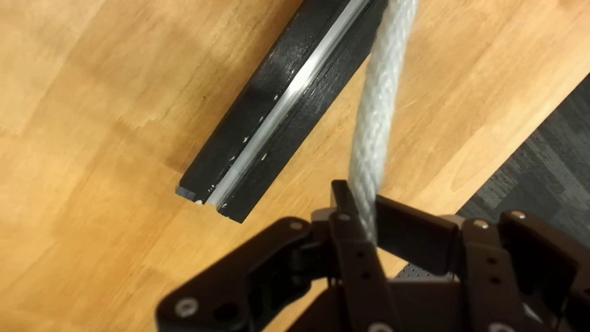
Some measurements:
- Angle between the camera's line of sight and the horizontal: 64°
